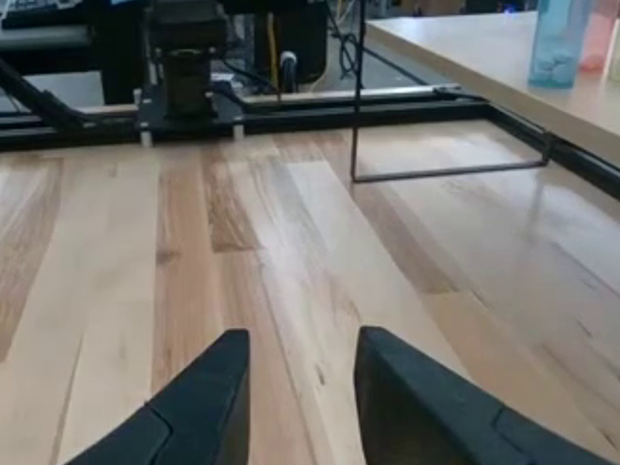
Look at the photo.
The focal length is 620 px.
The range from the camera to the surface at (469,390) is 8.1 cm.
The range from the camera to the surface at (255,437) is 30.3 cm.
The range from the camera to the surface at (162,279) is 43.5 cm.
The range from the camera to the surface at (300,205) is 55.3 cm.
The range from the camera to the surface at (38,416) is 30.9 cm.
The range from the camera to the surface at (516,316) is 40.5 cm.
